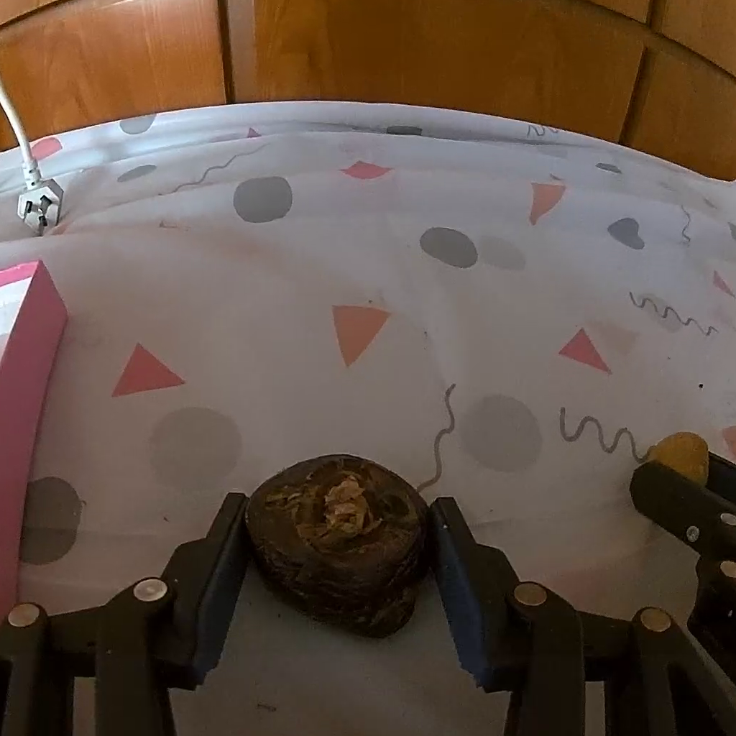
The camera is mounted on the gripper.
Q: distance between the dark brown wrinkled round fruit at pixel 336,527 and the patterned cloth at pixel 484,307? 130 mm.
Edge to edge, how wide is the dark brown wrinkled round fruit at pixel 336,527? 46 mm.
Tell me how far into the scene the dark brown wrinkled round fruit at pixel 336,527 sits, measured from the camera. 97 mm.
